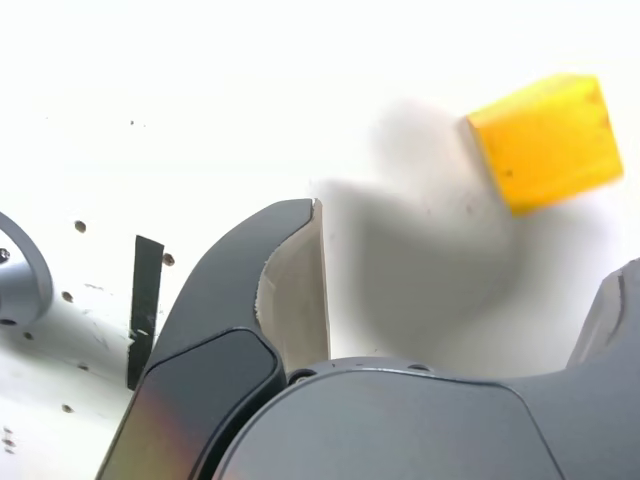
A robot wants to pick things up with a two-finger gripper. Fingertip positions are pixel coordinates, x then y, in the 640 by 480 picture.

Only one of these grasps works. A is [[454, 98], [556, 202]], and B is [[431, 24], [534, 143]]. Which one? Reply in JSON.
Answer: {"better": "A", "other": "finger_hits_object"}

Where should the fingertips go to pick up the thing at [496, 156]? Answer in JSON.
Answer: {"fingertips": [[456, 168], [613, 104]]}

